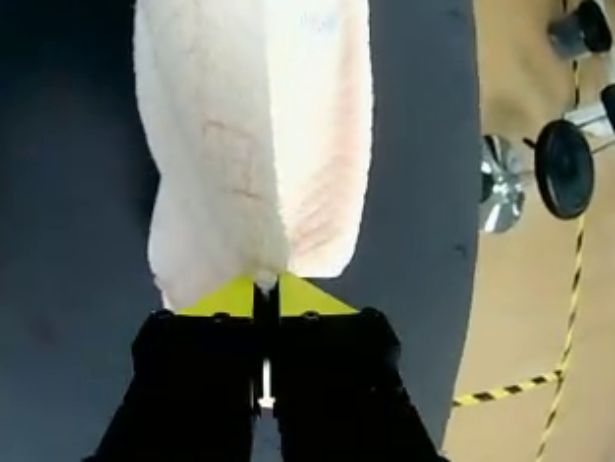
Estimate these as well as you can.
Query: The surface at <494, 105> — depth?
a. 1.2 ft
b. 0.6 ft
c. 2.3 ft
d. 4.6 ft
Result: d
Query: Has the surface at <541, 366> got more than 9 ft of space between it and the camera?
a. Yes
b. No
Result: b
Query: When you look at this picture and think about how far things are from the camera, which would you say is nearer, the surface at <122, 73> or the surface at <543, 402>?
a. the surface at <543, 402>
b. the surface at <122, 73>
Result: b
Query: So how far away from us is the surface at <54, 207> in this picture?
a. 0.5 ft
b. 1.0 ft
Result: b
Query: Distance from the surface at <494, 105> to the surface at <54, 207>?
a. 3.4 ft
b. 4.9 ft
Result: b
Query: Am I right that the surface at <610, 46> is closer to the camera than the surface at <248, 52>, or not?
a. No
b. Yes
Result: a
